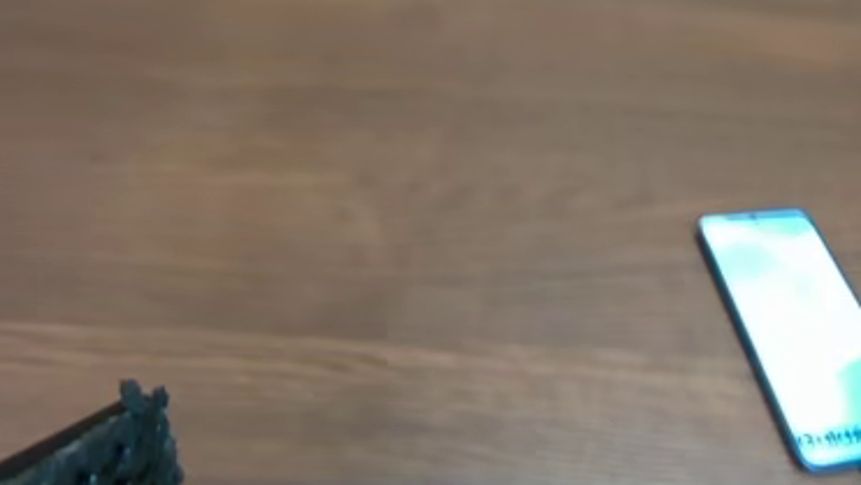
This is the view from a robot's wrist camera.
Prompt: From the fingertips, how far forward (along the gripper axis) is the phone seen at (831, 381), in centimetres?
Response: Approximately 22.7cm

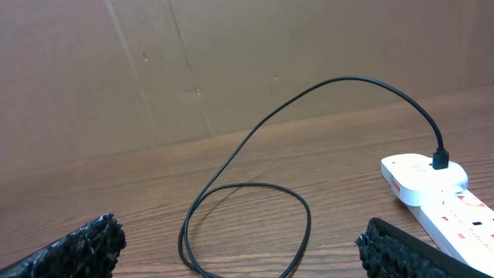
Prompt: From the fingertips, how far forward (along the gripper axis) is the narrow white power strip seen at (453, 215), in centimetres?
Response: Approximately 13.1cm

